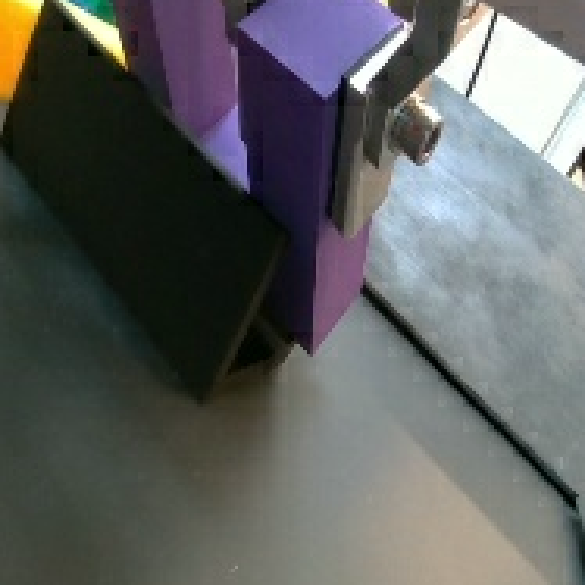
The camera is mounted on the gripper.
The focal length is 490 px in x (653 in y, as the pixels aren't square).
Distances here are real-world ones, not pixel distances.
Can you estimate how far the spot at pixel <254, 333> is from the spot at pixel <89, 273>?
Approximately 6.4 centimetres
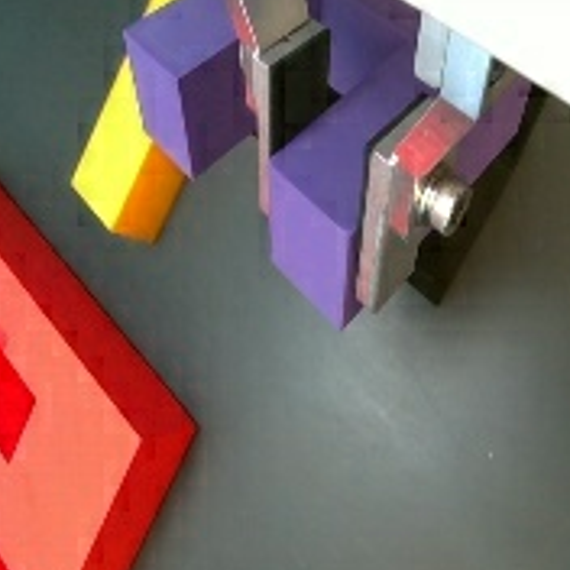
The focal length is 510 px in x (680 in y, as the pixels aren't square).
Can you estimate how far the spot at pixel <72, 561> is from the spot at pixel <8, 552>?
Approximately 4.6 centimetres
